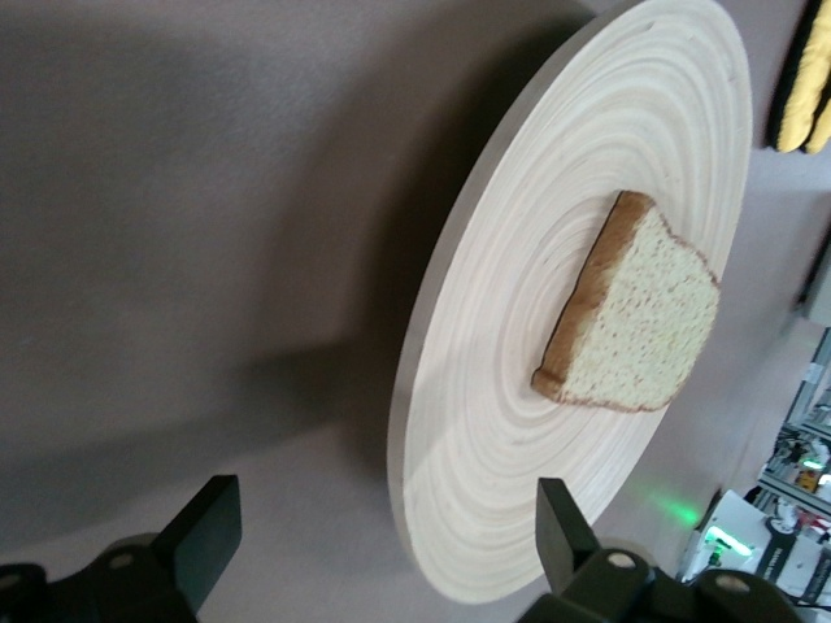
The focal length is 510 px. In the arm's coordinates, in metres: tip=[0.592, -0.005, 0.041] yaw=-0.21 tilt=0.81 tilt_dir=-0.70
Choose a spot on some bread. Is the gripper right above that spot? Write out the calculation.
Bread: at (639, 314)
Going straight down, the gripper lands at: (308, 438)
Gap right in the image ≈ 0.200 m
Gap up in the image ≈ 0.002 m
Image right, in the arm's axes = (cos(yaw), sin(yaw)) = (cos(-0.21), sin(-0.21)) = (0.978, -0.208)
Image up, in the arm's axes = (-sin(yaw), cos(yaw)) = (0.208, 0.978)
Move = gap right * image right + gap up * image up = 0.200 * (0.978, -0.208) + 0.002 * (0.208, 0.978) = (0.196, -0.040) m
Target = tip + move = (0.592, -0.005) + (0.196, -0.040) = (0.788, -0.045) m
Length of the move = sqrt(0.196^2 + (-0.040)^2) = 0.200 m
Lined up (within 0.02 m)? 0.200 >= 0.02, so no
